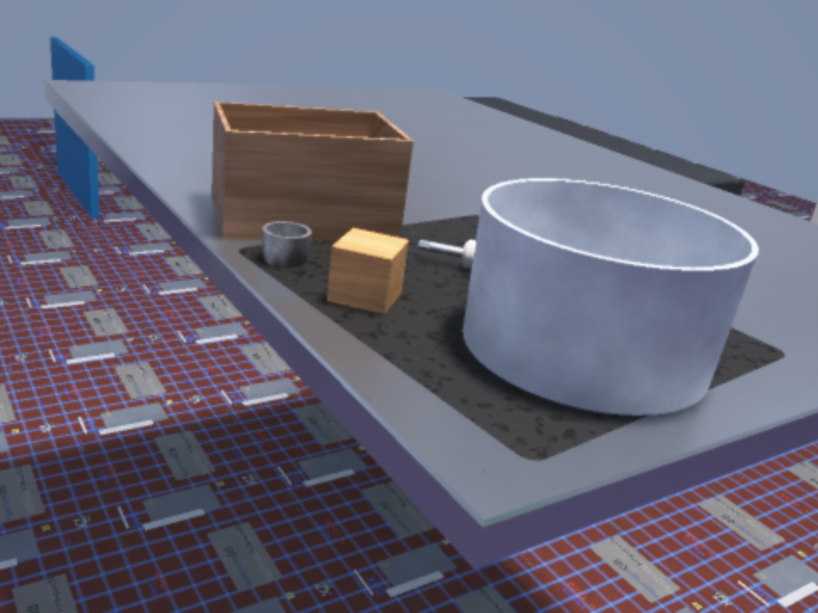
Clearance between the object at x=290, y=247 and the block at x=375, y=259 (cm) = 4.1
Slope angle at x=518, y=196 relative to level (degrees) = 89
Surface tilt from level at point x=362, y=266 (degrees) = 90
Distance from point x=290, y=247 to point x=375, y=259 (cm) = 9.4
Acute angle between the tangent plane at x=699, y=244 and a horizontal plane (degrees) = 89
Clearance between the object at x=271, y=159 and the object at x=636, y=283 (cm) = 13.2
